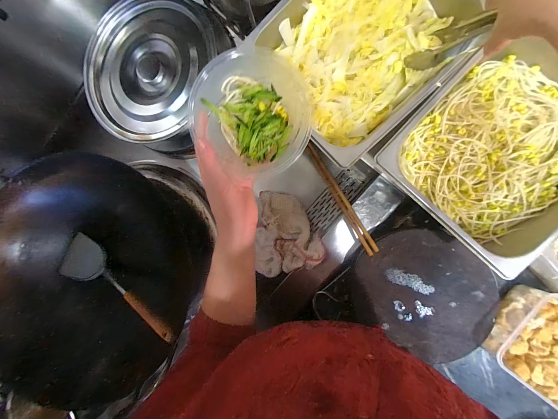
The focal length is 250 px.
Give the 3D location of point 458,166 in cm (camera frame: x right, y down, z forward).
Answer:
(31.2, -7.5, 44.0)

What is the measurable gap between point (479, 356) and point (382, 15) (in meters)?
0.658

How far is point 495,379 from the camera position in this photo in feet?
1.613

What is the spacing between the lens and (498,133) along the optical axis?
0.429 metres

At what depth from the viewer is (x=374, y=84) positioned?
0.448 meters

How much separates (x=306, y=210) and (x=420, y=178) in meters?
0.231

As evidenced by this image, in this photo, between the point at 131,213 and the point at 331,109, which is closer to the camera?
the point at 331,109

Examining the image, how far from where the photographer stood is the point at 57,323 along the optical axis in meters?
0.511

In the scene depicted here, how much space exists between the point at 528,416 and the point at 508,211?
405 millimetres

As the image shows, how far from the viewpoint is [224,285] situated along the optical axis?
33.9 cm

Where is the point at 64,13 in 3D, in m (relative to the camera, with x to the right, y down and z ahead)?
(-0.569, -0.520, 0.671)

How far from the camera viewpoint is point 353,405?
0.243 meters

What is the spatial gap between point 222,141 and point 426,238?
402 mm

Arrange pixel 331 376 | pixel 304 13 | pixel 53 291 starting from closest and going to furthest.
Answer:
pixel 331 376, pixel 304 13, pixel 53 291

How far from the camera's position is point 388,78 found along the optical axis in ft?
1.462

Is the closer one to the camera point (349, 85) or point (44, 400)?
point (349, 85)

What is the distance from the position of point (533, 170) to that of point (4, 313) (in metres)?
0.895

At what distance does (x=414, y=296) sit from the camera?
48.6cm

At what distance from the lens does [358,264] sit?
51.3 cm

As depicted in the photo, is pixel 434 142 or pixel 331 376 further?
pixel 434 142

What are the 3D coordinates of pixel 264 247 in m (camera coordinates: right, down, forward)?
(-0.032, 0.085, 0.571)

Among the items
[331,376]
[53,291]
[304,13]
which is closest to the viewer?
[331,376]

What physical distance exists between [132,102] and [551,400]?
3.030 ft
